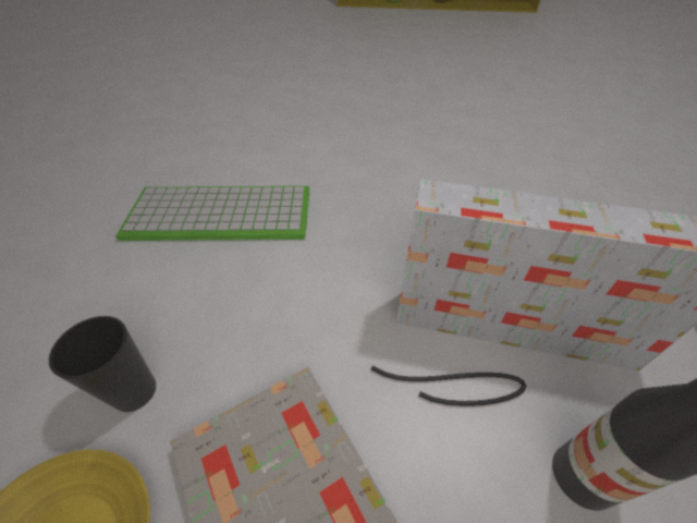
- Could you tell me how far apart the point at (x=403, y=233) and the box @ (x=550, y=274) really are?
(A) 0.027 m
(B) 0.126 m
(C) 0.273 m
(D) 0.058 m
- C
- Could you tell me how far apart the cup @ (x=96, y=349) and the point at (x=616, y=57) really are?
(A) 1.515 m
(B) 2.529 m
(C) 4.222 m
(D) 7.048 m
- A
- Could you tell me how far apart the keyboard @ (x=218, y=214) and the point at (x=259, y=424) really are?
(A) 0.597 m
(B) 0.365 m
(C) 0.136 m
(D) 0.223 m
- B
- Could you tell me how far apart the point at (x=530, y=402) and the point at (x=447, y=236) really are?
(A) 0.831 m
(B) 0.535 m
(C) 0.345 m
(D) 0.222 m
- D
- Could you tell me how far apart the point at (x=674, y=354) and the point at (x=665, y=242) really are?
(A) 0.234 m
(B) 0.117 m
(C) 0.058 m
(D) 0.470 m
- A
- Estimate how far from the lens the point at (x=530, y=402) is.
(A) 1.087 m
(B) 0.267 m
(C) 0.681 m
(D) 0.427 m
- D
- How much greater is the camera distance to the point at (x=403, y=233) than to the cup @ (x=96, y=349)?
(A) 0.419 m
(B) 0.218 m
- B
